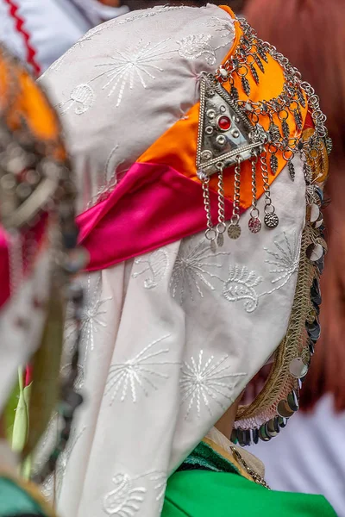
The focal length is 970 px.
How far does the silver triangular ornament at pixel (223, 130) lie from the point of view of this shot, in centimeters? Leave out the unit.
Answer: 69.5
